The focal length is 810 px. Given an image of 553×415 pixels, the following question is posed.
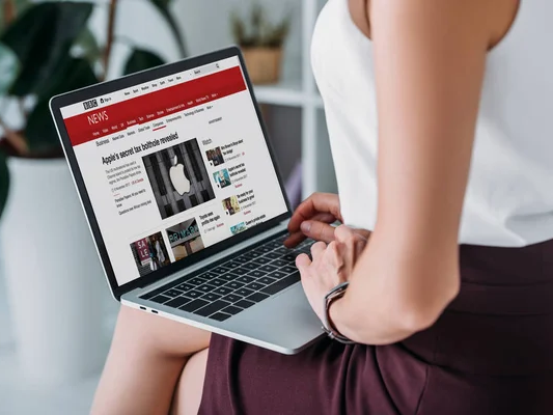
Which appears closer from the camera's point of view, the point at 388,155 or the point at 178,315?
the point at 388,155

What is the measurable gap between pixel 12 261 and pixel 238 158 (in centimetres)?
94

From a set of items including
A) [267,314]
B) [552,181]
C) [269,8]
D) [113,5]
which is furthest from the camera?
[269,8]

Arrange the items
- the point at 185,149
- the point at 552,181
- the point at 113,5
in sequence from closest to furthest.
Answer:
the point at 552,181 → the point at 185,149 → the point at 113,5

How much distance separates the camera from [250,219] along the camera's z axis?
1.22 metres

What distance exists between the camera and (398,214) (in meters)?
0.68

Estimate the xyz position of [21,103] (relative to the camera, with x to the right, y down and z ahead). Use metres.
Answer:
(-0.59, -0.24, 1.89)

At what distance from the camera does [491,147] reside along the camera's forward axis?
764 millimetres

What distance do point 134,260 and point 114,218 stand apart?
0.06 meters

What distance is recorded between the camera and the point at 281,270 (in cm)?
112

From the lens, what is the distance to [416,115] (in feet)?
2.14

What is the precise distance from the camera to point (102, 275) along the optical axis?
2009 mm

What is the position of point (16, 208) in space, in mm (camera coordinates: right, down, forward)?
(-597, 1, 1857)

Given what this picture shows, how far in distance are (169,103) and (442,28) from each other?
57 cm

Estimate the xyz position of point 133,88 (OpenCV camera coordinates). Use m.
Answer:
(-0.20, -0.16, 1.11)

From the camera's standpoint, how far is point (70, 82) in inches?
71.4

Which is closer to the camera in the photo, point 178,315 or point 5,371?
point 178,315

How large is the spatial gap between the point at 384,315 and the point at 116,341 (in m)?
0.48

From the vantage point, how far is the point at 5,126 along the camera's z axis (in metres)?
1.83

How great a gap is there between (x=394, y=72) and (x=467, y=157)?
95 millimetres

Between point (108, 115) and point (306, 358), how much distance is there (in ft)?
1.40

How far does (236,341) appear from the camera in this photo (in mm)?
932

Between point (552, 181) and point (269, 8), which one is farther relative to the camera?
point (269, 8)
